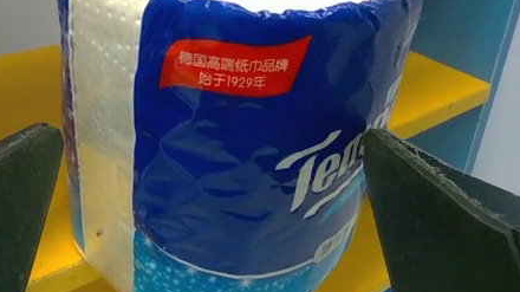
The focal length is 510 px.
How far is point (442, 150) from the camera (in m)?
0.371
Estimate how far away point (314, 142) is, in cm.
13.0
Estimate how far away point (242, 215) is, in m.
0.136
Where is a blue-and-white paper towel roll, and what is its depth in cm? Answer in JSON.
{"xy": [238, 13], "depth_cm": 11.0}
